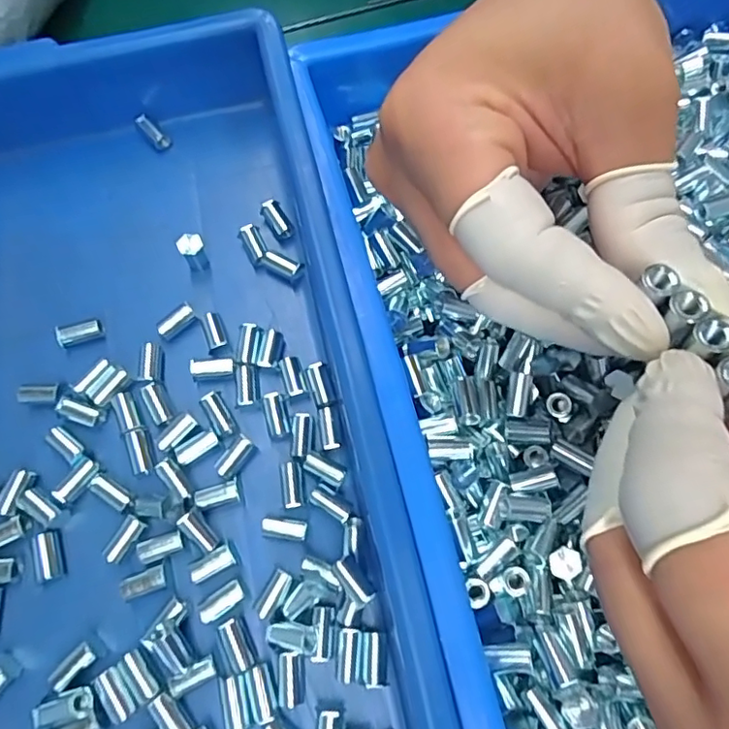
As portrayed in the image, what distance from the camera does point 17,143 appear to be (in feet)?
0.893

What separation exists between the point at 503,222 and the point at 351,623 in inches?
5.90

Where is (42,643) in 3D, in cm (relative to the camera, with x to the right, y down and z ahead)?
(-11.3, 9.7, 21.0)

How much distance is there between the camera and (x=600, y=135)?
0.140 meters

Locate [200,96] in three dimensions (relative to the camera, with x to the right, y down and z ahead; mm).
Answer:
(-82, -134, 271)

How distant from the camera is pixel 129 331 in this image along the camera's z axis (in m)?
0.242

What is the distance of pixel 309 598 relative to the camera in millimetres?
209

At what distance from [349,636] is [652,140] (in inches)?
7.22

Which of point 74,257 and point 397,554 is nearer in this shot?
point 397,554

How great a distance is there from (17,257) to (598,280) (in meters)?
0.256

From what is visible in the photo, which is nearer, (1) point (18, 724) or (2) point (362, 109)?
(1) point (18, 724)

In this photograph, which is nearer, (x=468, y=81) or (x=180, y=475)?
(x=468, y=81)

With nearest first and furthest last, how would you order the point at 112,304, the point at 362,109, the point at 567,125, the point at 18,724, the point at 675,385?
the point at 675,385 < the point at 567,125 < the point at 18,724 < the point at 112,304 < the point at 362,109

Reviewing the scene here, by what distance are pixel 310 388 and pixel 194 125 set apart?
153mm

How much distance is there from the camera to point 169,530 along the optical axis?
0.702 ft

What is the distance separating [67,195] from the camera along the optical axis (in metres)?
0.273

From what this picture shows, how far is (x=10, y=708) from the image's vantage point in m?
0.205

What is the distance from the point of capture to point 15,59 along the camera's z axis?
0.240 meters

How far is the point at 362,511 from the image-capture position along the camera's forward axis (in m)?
0.218

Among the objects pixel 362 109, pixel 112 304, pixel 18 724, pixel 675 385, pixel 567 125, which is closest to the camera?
pixel 675 385

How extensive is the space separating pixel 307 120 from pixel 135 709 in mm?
225

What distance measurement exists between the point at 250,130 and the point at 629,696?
27.9 cm

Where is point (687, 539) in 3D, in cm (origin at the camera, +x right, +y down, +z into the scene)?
(5.2, 2.8, 9.3)
